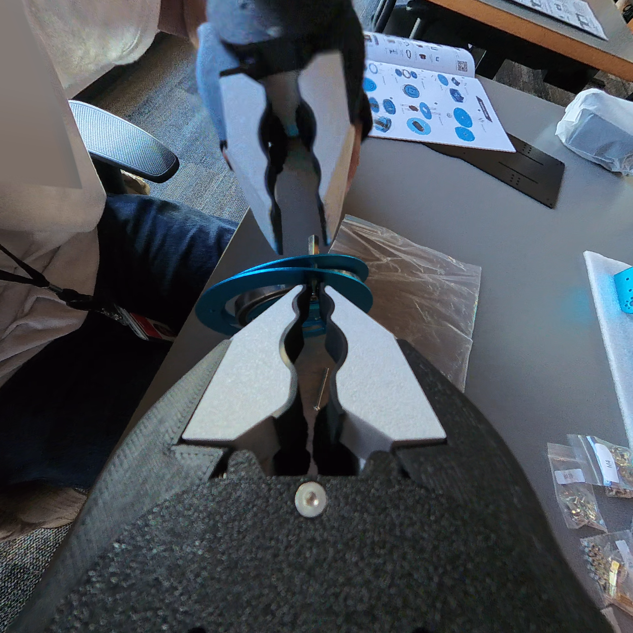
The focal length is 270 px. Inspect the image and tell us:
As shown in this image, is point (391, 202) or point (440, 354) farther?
point (391, 202)

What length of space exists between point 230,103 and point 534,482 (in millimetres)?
364

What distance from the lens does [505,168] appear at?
41.2 centimetres

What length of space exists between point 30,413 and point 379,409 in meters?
0.45

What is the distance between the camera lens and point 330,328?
0.339ft

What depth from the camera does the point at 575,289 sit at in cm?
33.4

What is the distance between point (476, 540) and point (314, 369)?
19.5cm

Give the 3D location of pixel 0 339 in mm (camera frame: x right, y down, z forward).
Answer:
(-373, 27, 313)

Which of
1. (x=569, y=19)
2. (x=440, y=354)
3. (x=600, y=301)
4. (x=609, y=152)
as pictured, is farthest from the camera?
(x=569, y=19)

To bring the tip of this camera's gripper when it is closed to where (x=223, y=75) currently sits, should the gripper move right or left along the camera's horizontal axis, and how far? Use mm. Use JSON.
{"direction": "left", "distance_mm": 52}

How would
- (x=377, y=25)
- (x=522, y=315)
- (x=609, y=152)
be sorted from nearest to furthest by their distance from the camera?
(x=522, y=315) < (x=609, y=152) < (x=377, y=25)

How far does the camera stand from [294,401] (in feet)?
0.24

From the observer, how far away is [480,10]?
0.70 metres

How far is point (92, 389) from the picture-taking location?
0.34 meters

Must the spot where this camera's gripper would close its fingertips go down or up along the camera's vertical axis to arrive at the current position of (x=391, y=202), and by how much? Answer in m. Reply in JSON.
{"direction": "up", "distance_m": 0.130}

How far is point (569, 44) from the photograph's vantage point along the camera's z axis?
70.9 cm

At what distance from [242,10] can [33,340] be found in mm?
410

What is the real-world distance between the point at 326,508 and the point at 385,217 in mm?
332

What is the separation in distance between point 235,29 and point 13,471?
1.695ft

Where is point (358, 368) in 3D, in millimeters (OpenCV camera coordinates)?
(13, 16, 84)

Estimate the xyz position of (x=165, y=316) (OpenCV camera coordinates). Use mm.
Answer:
(-268, 0, 469)

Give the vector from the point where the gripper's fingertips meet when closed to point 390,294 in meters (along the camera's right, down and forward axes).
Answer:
(0.080, -0.008, 0.131)

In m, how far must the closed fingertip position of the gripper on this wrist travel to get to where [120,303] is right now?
0.42

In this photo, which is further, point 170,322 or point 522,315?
point 170,322

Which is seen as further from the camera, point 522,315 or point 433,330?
point 522,315

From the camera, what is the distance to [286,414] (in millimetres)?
70

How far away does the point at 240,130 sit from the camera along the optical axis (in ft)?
0.49
